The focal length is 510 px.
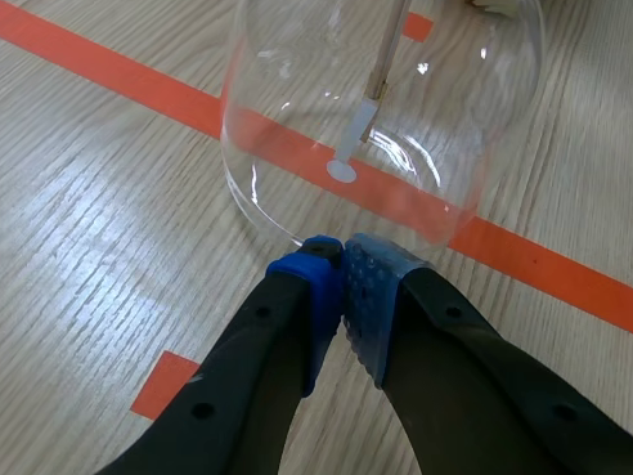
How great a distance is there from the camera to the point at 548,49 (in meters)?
0.269

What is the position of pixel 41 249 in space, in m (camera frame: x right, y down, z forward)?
(-0.092, 0.004, 0.166)

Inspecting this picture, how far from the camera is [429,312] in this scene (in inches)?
3.59

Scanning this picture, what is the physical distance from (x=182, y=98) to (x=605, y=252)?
184 mm

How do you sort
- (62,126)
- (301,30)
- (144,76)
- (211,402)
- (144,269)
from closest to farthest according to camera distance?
(211,402)
(144,269)
(62,126)
(144,76)
(301,30)

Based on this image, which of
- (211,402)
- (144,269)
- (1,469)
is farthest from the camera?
(144,269)

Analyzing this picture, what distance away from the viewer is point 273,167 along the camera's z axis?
19.8 centimetres

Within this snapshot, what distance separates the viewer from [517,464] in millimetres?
69

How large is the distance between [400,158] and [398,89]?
0.042 metres

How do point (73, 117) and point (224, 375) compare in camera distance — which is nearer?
point (224, 375)

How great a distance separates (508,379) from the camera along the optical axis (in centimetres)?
7.4

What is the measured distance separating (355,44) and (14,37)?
0.501 feet

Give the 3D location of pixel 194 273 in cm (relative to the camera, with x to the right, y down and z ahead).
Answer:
(-4.1, 1.2, 17.1)

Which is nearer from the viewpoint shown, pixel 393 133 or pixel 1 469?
pixel 1 469

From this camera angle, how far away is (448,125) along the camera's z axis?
0.746 feet

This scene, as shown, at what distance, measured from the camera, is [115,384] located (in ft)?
0.488

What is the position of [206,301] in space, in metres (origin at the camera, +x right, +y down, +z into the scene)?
(-0.036, 0.021, 0.167)

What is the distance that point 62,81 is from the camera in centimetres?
20.4

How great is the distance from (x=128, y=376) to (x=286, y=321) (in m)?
0.084

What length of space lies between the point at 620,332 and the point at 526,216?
5.5cm

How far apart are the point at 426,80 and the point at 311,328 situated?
0.170 metres

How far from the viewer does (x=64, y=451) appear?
0.451 ft

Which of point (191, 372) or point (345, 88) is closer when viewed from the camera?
point (191, 372)
